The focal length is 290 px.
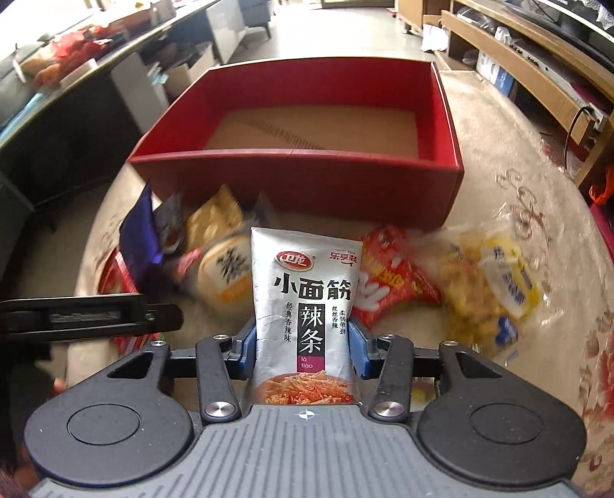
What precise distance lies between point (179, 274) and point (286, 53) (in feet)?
4.373

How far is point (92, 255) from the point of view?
0.280 metres

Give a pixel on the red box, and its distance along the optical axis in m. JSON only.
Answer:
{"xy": [300, 167], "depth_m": 0.190}

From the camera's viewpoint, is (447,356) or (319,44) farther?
(319,44)

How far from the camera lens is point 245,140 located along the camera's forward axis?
0.314 metres

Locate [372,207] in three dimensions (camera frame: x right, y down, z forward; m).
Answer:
(0.049, -0.039, 0.209)

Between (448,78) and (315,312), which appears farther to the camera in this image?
(448,78)

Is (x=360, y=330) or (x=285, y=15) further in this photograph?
(x=285, y=15)

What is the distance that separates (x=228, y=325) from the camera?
20.3cm

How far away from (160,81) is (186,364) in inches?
29.87

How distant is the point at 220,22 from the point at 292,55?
38.4cm

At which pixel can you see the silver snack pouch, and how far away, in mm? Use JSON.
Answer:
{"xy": [304, 302], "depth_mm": 127}

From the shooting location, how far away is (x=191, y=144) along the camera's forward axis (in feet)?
0.996

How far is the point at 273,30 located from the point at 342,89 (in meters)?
1.672

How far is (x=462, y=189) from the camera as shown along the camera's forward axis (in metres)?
0.236

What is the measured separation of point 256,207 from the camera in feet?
0.737

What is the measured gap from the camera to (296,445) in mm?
46

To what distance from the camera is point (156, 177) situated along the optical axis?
0.778ft

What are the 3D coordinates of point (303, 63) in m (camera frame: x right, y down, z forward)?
(-0.004, -0.218, 0.266)
